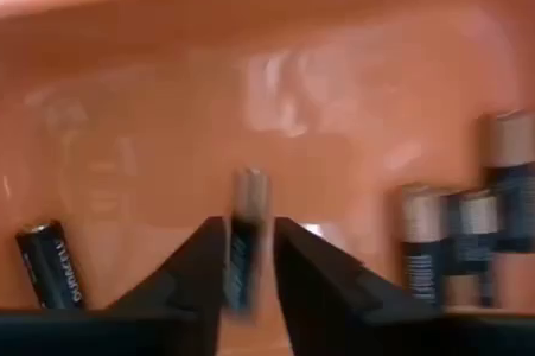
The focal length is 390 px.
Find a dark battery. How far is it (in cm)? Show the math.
Pixel: (514, 161)
Edges: (514, 112), (517, 252)
Span in the image = sqrt((517 - 514)**2 + (252 - 112)**2) = 140 px
Actual span ~ 5.0 cm
Distance from the camera = focal length * actual span / span in the image = 390 * 5.0 / 140 = 13.9 cm
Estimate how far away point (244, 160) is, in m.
0.139
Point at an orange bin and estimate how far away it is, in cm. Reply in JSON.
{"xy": [76, 107], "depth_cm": 13.3}
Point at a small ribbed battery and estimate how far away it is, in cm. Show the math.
Pixel: (42, 243)
Edges: (28, 276), (73, 262)
Span in the image = sqrt((73 - 28)**2 + (276 - 262)**2) = 47 px
Actual span ~ 1.6 cm
Distance from the camera = focal length * actual span / span in the image = 390 * 1.6 / 47 = 13.3 cm
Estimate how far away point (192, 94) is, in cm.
13.4
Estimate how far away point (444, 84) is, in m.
0.138
